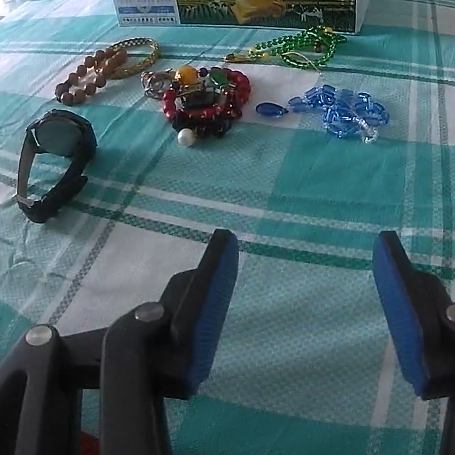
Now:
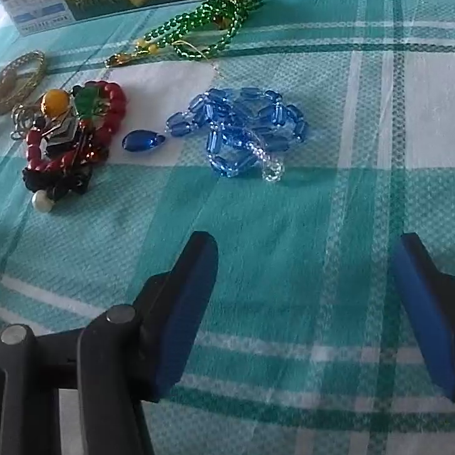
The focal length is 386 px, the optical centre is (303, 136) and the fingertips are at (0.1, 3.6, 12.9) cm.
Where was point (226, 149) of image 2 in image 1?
[337, 121]
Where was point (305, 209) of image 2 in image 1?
[390, 159]
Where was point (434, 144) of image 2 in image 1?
out of view
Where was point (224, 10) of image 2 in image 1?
[323, 39]
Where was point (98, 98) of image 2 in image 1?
[226, 79]
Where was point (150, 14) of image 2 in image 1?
[253, 32]
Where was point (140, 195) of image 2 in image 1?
[273, 142]
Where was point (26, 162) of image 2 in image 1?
[161, 112]
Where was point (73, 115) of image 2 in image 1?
[206, 86]
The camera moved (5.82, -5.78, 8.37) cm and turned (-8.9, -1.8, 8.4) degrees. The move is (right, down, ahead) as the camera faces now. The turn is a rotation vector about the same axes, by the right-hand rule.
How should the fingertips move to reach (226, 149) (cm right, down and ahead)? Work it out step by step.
In image 1: (337, 121)
Lens distortion: small
Corrected for the turn = (337, 121) rotated by (8.9, 1.8, -8.4) degrees = (343, 54)
Disparity in x = 343 - 226 = 117 px
Pixels from centre = 343 - 303 = 40 px
Depth = (focal length * move right - pixels from centre * move ahead) / disparity = (386 * 5.82 - 40 * 8.37) / 117 = (2246.52 - 334.8) / 117 = 1911.72 / 117 = 16.3 cm
Right of the camera = (x - centre x) * depth / focal length = (226 - 303) * 16.3 / 386 = -3.3 cm
Down from the camera = (y - centre y) * depth / focal length = (149 - 136) * 16.3 / 386 = 0.5 cm
From the fingertips = (right, down, depth) - fingertips = (-3.3, 0.5, 16.3) - (0.1, 3.6, 12.9) = (-3.4, -3.1, 3.4) cm
Is that point where the fingertips would close? no
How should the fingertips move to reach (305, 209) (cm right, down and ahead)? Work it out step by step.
In image 1: (390, 159)
Lens distortion: small
Corrected for the turn = (390, 159) rotated by (8.9, 1.8, -8.4) degrees = (401, 85)
Disparity in y = 85 - 209 = -124 px
Pixels from centre = 85 - 136 = -51 px
Depth = (focal length * move down - pixels from centre * move ahead) / disparity = (386 * (-5.78) - (-51) * 8.37) / (-124) = (-2231.08 - (-426.87)) / (-124) = -1804.21 / (-124) = 14.6 cm
Right of the camera = (x - centre x) * depth / focal length = (305 - 303) * 14.6 / 386 = 0.1 cm
Down from the camera = (y - centre y) * depth / focal length = (209 - 136) * 14.6 / 386 = 2.8 cm
From the fingertips = (right, down, depth) - fingertips = (0.1, 2.8, 14.6) - (0.1, 3.6, 12.9) = (0.0, -0.8, 1.7) cm
Is that point where the fingertips would close? no
